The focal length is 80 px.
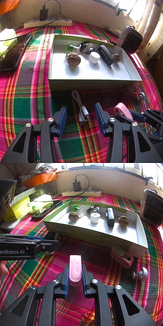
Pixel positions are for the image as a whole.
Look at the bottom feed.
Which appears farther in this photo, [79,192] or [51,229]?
[79,192]

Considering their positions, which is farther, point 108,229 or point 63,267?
point 108,229

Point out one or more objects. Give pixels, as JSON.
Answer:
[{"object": "shallow white box", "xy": [141, 243]}, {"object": "small heater", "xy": [153, 208]}, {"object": "grey knob", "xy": [142, 274]}]

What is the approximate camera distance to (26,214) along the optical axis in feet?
1.045

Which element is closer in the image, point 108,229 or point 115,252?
point 115,252

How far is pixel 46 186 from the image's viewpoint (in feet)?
1.287

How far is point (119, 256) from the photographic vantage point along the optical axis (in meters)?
0.117

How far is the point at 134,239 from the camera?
159mm

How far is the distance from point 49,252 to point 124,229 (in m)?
0.197

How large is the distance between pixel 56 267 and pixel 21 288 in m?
0.090

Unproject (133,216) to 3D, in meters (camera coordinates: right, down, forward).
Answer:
(0.169, -0.090, 0.196)

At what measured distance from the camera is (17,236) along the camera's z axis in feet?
0.363

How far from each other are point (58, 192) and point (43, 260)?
24.70 inches

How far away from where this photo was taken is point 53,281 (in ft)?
0.239

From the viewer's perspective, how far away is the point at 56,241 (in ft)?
0.427

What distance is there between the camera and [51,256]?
0.481 feet

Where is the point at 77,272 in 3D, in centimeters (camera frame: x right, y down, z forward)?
(-0.4, 3.7, 9.8)
